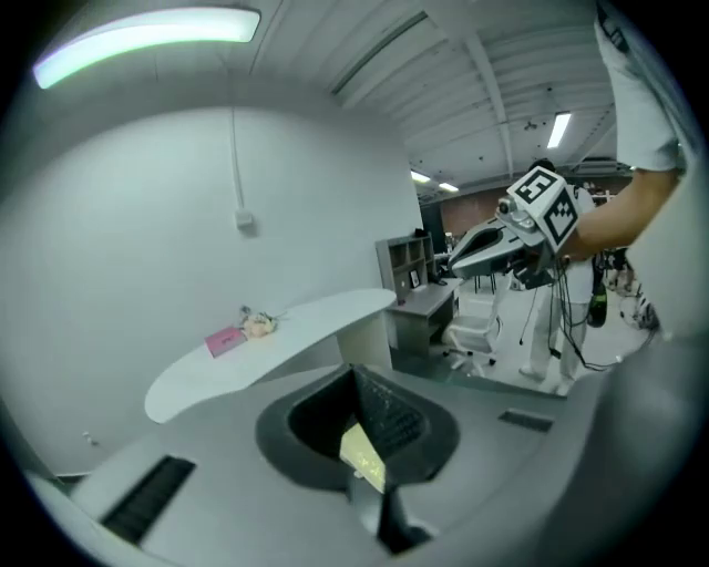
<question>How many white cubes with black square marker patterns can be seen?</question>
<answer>There is one white cube with black marker patterns.</answer>
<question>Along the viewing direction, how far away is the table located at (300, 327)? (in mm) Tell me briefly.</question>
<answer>The table located at (300, 327) has a depth from the camera of 681 mm.</answer>
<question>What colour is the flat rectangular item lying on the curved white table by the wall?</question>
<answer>Pink</answer>
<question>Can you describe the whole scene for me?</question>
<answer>This is a fisheye view of a bright indoor workspace with white walls, a ribbed ceiling and strip lights. A dark gripper in the foreground holds a small yellowish item over a pale surface, with a curved white table behind it holding a pink item and what looks like a small bunch of flowers. On the right, a person's arm is next to another gripper device with a patterned cube, and a desk with shelves and a white office chair stand farther back.</answer>
